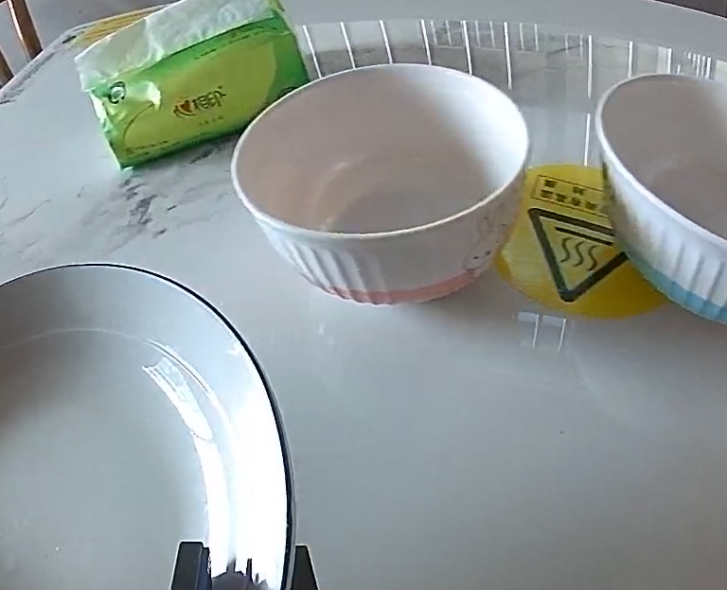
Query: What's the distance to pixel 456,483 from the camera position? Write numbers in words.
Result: nineteen centimetres
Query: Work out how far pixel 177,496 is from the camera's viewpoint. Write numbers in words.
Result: thirteen centimetres
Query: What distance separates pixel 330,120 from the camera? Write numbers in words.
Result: twenty-six centimetres
